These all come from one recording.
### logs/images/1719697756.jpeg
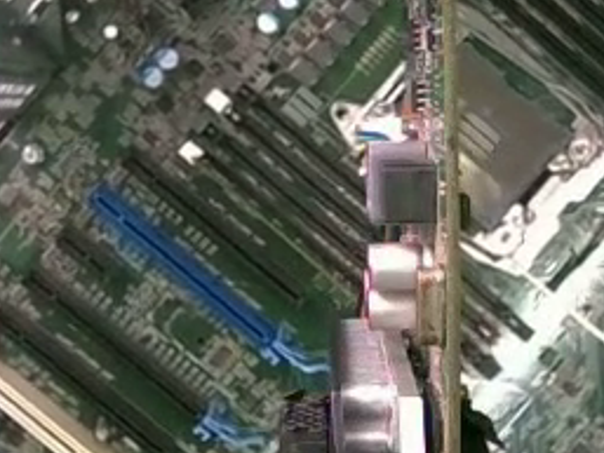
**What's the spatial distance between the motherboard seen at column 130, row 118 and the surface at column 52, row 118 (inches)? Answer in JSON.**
{"estimate_in": 1.2}

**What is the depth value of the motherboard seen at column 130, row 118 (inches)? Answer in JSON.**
{"estimate_in": 14.5}

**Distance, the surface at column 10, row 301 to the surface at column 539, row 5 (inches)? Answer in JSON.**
{"estimate_in": 9.5}

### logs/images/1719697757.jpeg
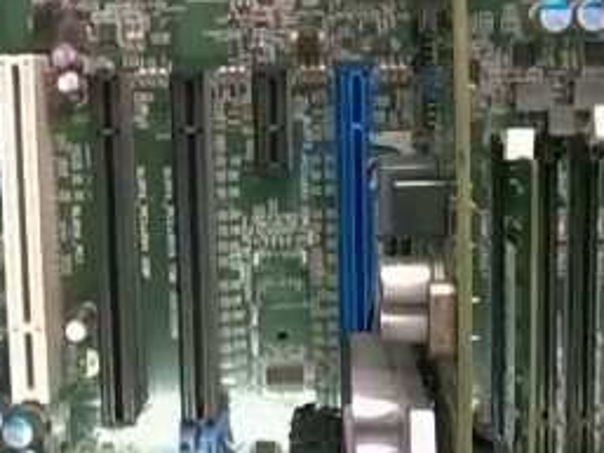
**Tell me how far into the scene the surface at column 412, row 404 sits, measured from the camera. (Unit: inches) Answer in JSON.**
{"estimate_in": 4.8}

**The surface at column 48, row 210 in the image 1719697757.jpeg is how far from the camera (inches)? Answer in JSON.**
{"estimate_in": 9.2}

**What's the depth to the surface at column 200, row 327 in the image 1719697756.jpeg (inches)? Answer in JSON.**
{"estimate_in": 14.9}

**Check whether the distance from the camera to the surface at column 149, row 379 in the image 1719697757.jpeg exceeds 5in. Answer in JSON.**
{"estimate": true}

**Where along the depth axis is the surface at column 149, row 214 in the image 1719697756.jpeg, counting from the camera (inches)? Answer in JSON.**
{"estimate_in": 14.7}

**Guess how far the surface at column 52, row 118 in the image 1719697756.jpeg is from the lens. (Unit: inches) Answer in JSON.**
{"estimate_in": 14.5}

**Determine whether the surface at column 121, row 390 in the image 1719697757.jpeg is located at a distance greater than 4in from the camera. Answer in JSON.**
{"estimate": true}

